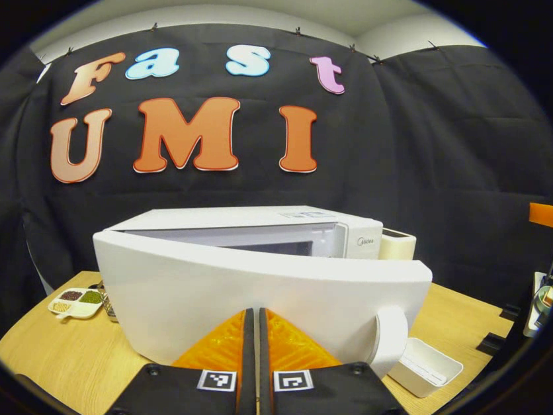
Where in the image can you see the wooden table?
[55, 357]

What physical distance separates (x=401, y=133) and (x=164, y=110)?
113.2 centimetres

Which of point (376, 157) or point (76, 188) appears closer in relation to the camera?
point (76, 188)

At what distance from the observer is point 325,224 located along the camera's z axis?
0.914 ft

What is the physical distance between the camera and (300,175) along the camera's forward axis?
2.639 feet

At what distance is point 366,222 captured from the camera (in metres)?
0.28

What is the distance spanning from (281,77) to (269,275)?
91.3 cm

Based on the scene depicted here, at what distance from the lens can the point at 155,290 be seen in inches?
6.46

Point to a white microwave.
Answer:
(239,220)

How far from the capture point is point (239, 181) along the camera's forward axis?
2.385ft

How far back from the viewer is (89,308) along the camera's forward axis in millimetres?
301

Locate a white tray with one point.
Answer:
(425, 367)

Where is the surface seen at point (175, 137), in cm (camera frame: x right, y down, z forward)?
(-33.7, -28.1, 63.2)

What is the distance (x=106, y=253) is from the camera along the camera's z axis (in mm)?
175

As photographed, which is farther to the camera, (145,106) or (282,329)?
(145,106)

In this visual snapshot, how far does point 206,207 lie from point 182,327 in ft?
1.88

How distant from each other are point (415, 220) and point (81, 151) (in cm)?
151.7

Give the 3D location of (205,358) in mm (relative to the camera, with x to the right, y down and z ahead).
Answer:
(-33, 84, 75)

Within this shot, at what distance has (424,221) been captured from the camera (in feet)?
2.82
